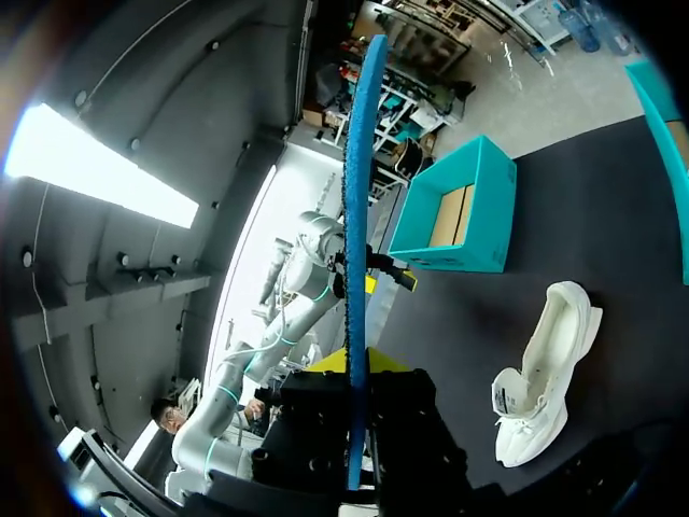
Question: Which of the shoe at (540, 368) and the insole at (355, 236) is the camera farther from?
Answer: The shoe is the more distant one.

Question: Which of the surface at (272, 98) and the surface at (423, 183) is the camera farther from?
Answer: The surface at (272, 98) is the more distant one.

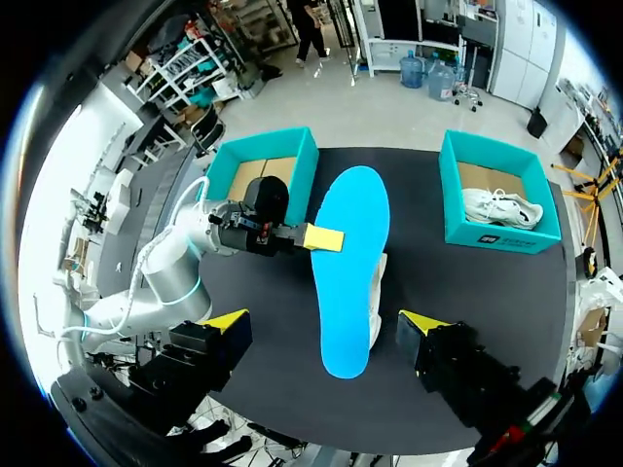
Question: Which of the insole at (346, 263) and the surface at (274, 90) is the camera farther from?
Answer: The surface at (274, 90) is the more distant one.

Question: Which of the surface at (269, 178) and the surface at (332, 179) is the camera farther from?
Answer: The surface at (332, 179) is the more distant one.

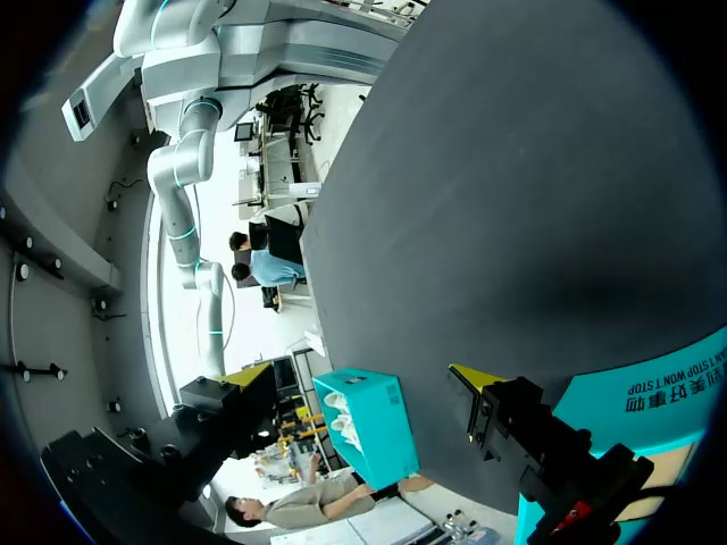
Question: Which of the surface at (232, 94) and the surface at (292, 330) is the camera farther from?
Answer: The surface at (292, 330) is the more distant one.

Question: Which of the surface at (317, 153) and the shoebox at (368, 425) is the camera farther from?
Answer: The surface at (317, 153) is the more distant one.

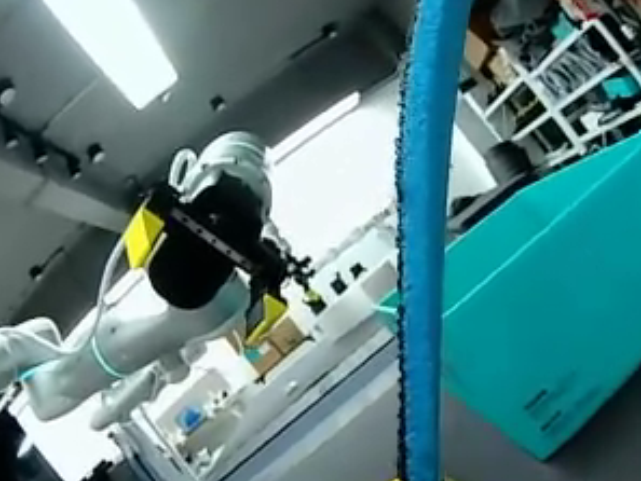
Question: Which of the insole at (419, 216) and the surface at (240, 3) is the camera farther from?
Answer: The surface at (240, 3) is the more distant one.

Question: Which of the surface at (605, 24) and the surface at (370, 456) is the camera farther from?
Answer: The surface at (605, 24) is the more distant one.

